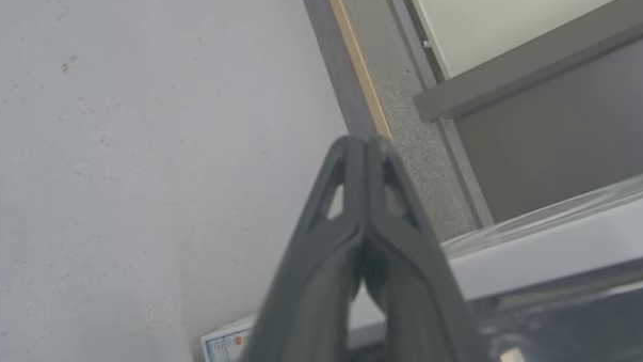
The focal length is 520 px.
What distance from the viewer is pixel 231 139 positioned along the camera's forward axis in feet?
3.403

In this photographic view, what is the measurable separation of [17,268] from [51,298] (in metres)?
0.054

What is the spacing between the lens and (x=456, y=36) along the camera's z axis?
4.763ft

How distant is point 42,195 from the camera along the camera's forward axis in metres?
0.710

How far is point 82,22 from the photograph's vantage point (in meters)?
0.836

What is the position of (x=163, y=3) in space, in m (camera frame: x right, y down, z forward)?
(-0.303, -0.339, 0.995)

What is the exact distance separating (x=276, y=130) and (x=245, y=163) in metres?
0.145

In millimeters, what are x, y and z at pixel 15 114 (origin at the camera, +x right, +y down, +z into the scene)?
(-395, -87, 711)

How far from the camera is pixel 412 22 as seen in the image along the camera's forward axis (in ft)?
4.942

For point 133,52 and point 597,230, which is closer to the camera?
point 597,230

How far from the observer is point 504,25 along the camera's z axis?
136.0 centimetres

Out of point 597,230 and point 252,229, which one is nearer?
point 597,230

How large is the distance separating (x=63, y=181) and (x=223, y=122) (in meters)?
0.350

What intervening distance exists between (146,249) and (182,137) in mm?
213

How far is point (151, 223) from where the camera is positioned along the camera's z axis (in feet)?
2.738

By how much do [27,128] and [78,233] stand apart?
15.2 cm

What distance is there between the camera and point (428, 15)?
4.916 feet

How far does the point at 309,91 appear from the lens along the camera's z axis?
1.326 m

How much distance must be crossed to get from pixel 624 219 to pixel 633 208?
0.041 feet

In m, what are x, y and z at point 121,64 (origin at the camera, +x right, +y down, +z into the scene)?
(-0.328, -0.191, 0.874)
